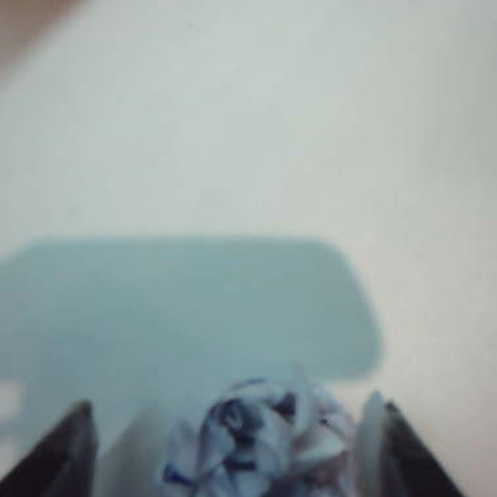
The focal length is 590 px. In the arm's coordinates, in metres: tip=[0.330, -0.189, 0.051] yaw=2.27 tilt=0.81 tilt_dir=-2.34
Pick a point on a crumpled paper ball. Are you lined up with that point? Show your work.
Crumpled paper ball: at (253, 444)
Going straight down, the gripper lands at: (236, 426)
Offset right in the image ≈ 0.004 m
Offset up in the image ≈ -0.002 m
Image right, in the arm's axes = (cos(yaw), sin(yaw)) = (cos(2.27), sin(2.27)) = (-0.644, 0.765)
Image up, in the arm's axes = (-sin(yaw), cos(yaw)) = (-0.765, -0.644)
Move = offset right · image right + offset up · image up = 0.004 · (-0.644, 0.765) + (-0.002) · (-0.765, -0.644) = (-0.001, 0.004) m
New position = tip + move = (0.330, -0.189) + (-0.001, 0.004) = (0.329, -0.185) m
Length of the move = √((-0.001)² + 0.004²) = 0.004 m
Lined up (within 0.02 m)? 0.004 < 0.02, so yes
